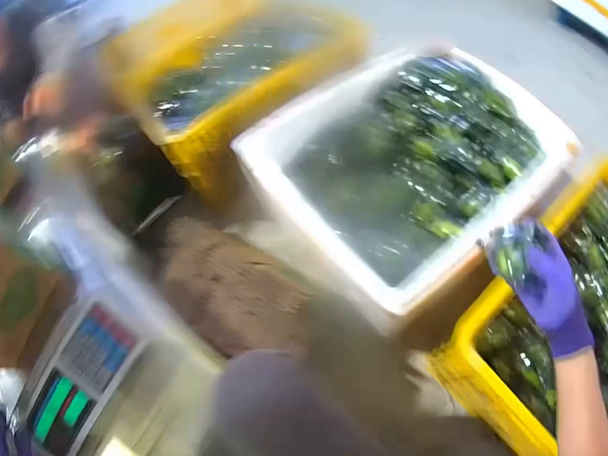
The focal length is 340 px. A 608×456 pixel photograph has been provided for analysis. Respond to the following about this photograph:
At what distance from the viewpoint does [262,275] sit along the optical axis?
56.6 cm

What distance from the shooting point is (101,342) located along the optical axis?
407 mm

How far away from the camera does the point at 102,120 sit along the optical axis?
75.6cm

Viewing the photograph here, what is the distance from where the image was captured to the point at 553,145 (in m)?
0.566

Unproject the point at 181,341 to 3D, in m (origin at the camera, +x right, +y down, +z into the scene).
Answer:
(-0.175, 0.150, 0.435)

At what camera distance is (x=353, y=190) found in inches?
28.34

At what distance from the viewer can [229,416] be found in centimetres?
31.5

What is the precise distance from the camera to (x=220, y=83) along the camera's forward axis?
826 mm

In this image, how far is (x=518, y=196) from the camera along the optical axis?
1.686 ft

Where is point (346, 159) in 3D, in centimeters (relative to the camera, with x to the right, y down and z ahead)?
(8.7, -14.7, 71.5)

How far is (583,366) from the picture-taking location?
0.273 metres

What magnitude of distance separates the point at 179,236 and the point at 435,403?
2.068 ft

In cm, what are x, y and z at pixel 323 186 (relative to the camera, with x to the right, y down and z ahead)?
(4.0, -8.9, 72.5)
